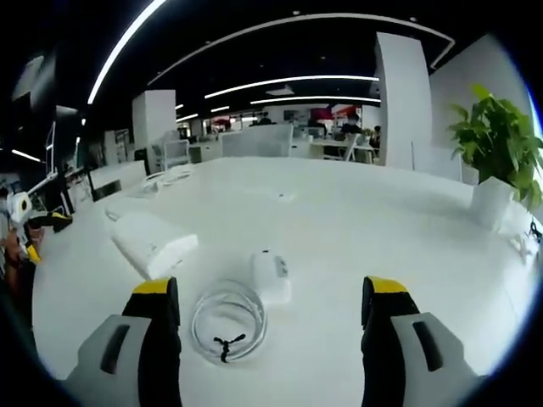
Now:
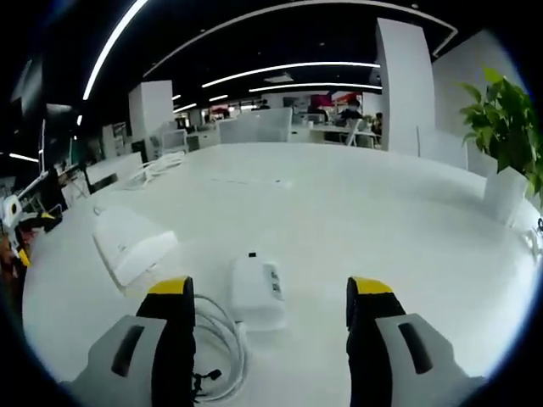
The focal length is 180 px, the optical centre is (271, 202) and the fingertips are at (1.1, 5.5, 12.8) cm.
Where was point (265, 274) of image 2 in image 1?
[276, 263]
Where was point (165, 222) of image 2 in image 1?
[184, 227]
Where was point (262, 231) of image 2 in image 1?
[271, 234]
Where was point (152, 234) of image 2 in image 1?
[175, 236]
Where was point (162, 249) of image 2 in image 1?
[185, 249]
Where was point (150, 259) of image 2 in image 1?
[176, 257]
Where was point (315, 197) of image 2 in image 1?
[316, 208]
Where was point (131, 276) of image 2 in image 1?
[159, 272]
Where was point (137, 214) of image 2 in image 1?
[159, 219]
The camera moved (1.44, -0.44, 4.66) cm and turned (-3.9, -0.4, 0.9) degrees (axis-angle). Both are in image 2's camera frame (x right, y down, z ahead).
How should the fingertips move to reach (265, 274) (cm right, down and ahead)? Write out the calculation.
Same point in image 1: (276, 263)
Lens distortion: small
With the camera's turn undone = (276, 263) rotated by (3.9, 0.4, -0.9) degrees = (278, 250)
Shift in y = 250 - 274 = -24 px
Pixels from centre = 250 - 202 = 48 px
Depth = (focal length * move down - pixels from centre * move ahead) / shift = (180 * (-0.44) - 48 * 4.66) / (-24) = (-79.2 - 223.68) / (-24) = -302.88 / (-24) = 12.6 cm
Right of the camera: about -0.4 cm
Down from the camera: about 5.3 cm
Offset = (right, down, depth) - fingertips = (-0.4, 5.3, 12.6) - (1.1, 5.5, 12.8) = (-1.5, -0.2, -0.2) cm
Is that point where the fingertips would close? yes
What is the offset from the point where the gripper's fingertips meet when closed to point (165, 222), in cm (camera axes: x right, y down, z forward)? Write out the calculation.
Same point in image 1: (184, 227)
Lens distortion: too large to triangulate
Depth by eye: about 24.7 cm
Right of the camera: about -16.5 cm
Down from the camera: about 3.1 cm
Offset = (right, down, depth) - fingertips = (-16.5, 3.1, 24.7) - (1.1, 5.5, 12.8) = (-17.6, -2.4, 11.9) cm
Is that point where the fingertips would close? no
